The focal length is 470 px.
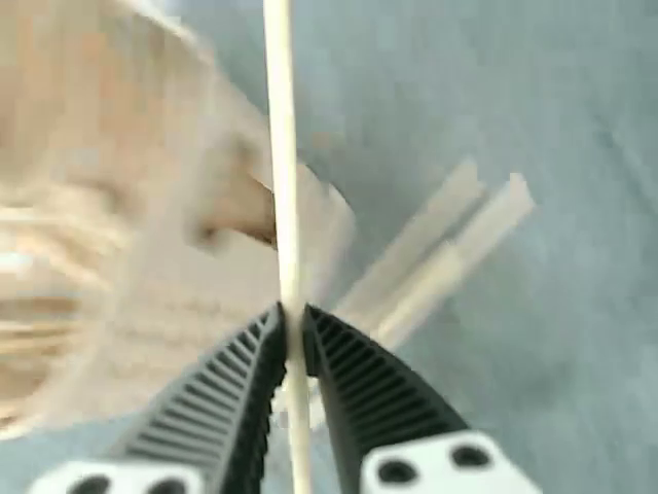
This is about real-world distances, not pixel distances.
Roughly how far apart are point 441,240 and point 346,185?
57 mm

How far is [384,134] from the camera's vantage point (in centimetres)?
24.7

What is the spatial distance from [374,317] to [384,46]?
14.3 centimetres

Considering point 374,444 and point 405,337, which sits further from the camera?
point 405,337

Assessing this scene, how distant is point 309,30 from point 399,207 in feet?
0.367

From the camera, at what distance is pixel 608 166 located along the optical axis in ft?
0.726

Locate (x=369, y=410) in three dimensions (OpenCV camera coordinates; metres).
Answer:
(0.009, 0.031, 0.088)

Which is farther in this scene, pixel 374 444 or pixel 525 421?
pixel 525 421

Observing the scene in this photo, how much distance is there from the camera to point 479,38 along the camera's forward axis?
0.782ft

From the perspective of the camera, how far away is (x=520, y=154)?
0.231 m

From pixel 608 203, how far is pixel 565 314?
0.183 feet

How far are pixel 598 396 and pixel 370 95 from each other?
0.183 meters

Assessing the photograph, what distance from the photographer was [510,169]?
0.231m

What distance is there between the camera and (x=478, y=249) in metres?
0.232

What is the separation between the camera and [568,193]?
224 mm

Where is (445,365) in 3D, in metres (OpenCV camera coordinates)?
(0.062, 0.058, 0.230)

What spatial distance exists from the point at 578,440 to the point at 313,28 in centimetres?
24.6

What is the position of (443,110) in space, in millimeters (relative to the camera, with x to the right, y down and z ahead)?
(64, -70, 240)

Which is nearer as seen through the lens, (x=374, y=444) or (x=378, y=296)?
(x=374, y=444)

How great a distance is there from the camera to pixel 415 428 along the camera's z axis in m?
0.082

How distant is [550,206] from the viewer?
22.6 centimetres
